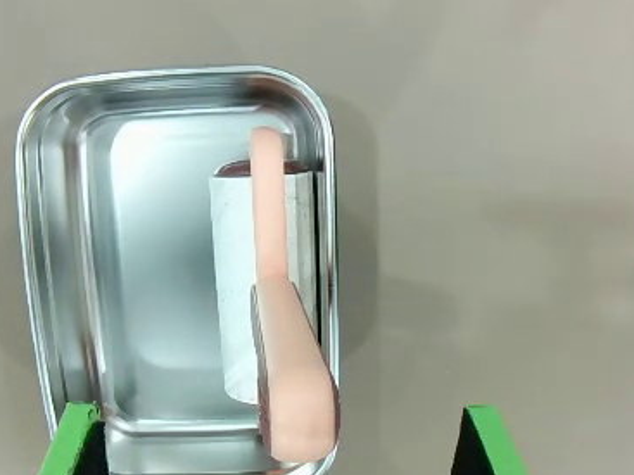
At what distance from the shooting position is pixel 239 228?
0.255 metres

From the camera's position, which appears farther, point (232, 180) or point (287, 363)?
point (232, 180)

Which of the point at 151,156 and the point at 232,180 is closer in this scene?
the point at 232,180

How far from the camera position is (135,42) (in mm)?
281

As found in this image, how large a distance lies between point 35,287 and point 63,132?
2.88 inches

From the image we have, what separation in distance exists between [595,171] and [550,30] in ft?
0.254

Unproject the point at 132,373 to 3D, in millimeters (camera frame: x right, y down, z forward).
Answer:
(-94, 69, 305)

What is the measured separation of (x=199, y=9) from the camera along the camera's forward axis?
281 millimetres

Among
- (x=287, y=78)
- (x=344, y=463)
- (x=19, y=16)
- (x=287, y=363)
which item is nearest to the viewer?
(x=287, y=363)

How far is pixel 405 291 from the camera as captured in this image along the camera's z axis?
0.310 m

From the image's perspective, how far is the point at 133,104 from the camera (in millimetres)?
276

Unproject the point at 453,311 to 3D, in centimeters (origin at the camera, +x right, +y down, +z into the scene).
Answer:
(7.0, 3.8, 31.4)

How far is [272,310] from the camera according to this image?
0.180 metres

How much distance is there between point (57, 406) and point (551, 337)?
25.2cm

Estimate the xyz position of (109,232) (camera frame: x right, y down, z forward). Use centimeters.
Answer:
(-10.0, -0.3, 29.3)

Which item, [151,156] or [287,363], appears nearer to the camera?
[287,363]

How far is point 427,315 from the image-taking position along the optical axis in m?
0.313

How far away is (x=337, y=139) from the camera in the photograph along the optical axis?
295 mm

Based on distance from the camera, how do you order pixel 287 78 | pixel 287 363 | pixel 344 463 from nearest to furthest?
pixel 287 363
pixel 287 78
pixel 344 463

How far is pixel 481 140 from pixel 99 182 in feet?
0.614

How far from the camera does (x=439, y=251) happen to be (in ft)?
1.011

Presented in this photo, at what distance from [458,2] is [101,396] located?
266 mm

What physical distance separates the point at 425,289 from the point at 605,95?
0.462 ft
